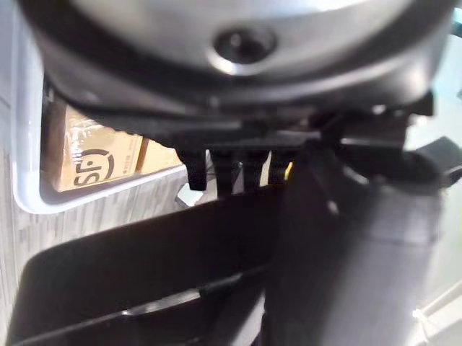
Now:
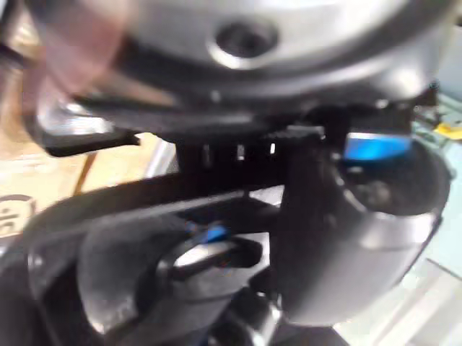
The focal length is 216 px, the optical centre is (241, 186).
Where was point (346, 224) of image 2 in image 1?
on the gripper
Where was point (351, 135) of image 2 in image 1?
moved
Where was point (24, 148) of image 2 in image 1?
hidden
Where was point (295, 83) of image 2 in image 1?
moved
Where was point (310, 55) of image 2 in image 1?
moved
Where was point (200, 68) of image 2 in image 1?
on the gripper
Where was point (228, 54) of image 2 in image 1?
moved
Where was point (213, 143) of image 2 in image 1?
on the gripper
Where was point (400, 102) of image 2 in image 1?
on the gripper
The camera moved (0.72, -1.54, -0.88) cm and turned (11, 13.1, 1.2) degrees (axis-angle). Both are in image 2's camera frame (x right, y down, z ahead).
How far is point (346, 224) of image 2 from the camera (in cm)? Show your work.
Same point in image 1: it moves with the camera, so can't triangulate
Depth by eye ≈ 5.2 cm
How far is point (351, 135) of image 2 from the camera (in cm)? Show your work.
Same point in image 1: it moved, so can't triangulate
Depth by eye ≈ 5.0 cm
